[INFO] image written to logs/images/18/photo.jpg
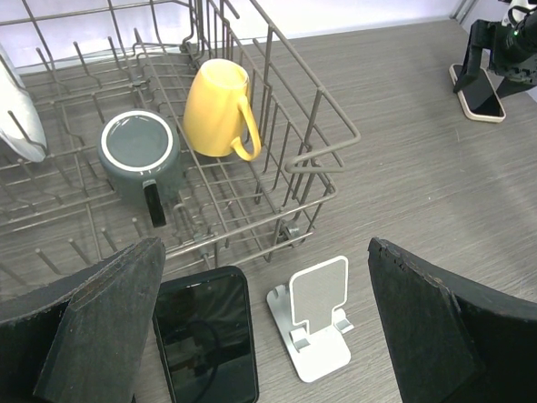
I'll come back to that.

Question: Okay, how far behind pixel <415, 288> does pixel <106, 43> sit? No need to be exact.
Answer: 49 cm

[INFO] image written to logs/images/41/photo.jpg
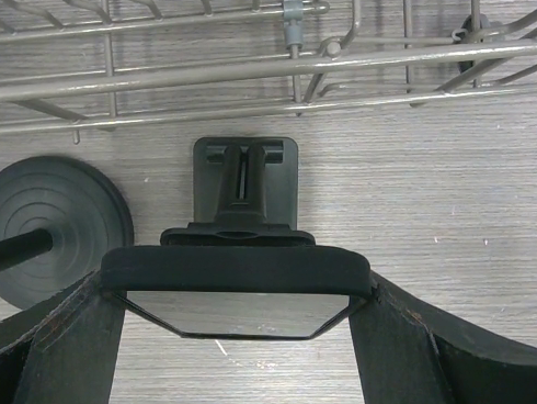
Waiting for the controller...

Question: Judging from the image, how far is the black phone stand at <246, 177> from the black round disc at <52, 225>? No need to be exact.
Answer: 14 cm

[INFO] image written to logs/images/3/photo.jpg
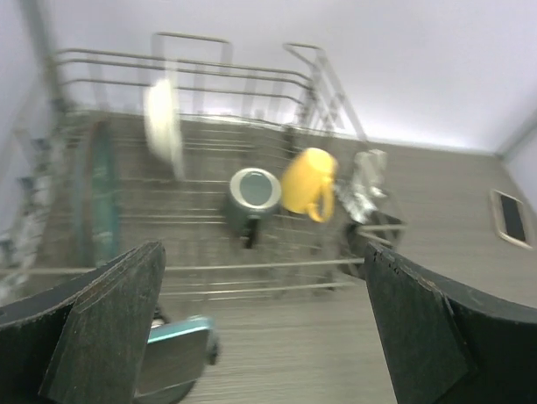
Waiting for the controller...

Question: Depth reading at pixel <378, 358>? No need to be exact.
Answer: 54 cm

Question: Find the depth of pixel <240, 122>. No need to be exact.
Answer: 81 cm

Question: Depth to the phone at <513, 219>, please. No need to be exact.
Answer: 82 cm

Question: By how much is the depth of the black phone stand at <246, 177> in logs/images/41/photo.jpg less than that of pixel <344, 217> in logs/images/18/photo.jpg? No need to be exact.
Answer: 27 cm

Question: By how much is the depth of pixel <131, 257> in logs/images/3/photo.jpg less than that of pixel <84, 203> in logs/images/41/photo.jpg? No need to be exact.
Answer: 16 cm

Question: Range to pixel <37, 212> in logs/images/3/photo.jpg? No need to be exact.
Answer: 56 cm

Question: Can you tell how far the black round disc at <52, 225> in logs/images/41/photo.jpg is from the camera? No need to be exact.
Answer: 27 cm

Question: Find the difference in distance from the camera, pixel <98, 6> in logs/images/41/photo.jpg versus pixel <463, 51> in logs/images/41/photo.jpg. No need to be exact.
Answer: 16 cm

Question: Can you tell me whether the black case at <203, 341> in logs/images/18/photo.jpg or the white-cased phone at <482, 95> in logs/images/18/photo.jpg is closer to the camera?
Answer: the black case

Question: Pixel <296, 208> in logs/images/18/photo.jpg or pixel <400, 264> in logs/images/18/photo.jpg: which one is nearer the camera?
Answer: pixel <400, 264> in logs/images/18/photo.jpg

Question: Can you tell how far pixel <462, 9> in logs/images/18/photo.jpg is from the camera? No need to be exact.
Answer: 85 cm

